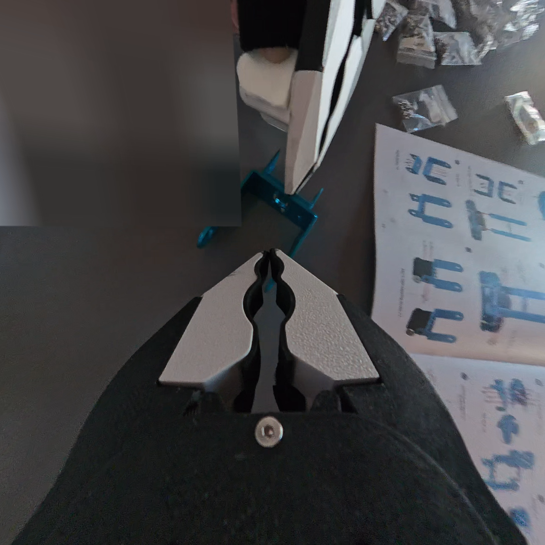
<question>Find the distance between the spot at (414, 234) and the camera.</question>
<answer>about 7.9 inches</answer>
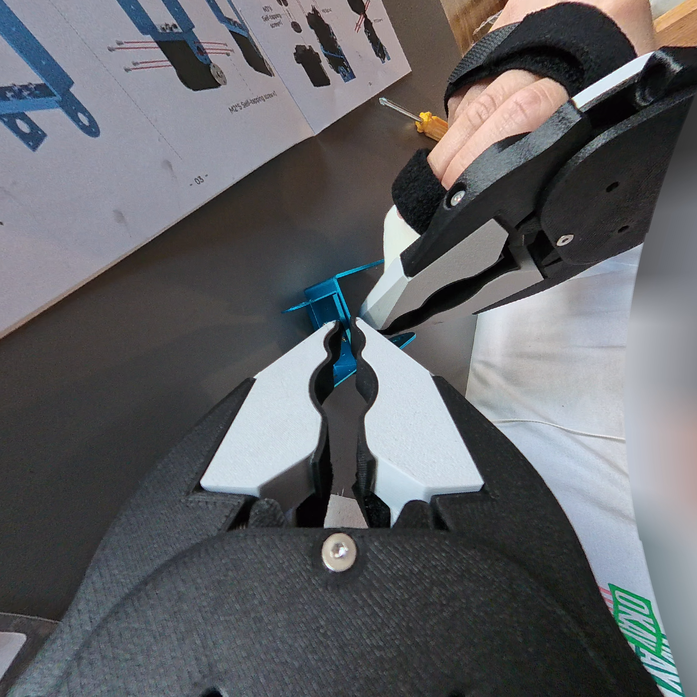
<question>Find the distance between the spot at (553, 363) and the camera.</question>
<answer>about 10.1 inches</answer>
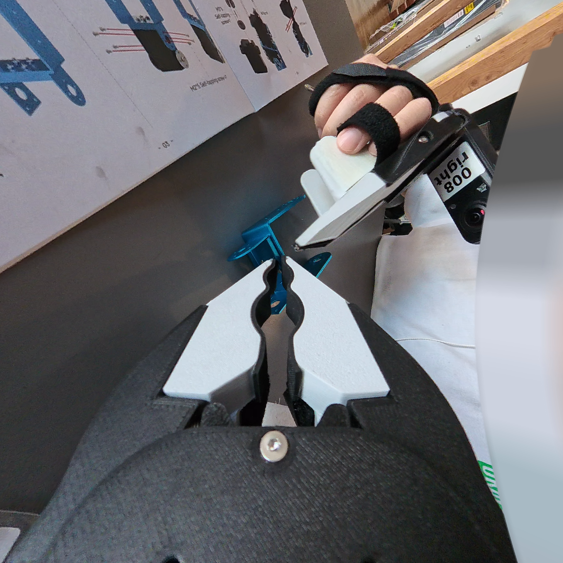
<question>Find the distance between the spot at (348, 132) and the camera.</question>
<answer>about 6.1 inches</answer>
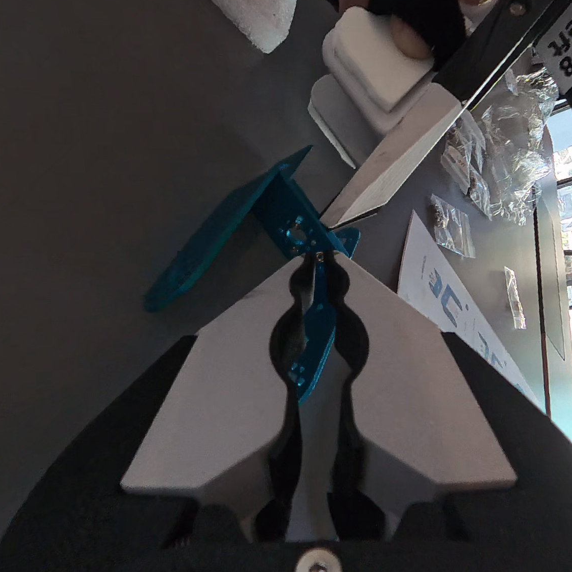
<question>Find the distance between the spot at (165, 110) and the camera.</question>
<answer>about 5.8 inches</answer>
